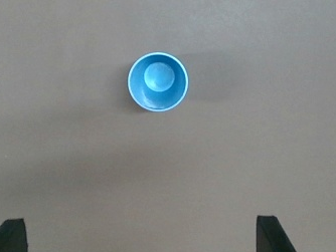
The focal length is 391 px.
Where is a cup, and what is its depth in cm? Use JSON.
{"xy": [158, 83], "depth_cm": 61.3}
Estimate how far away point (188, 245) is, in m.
0.640
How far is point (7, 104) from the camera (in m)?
0.623
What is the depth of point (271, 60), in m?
0.610
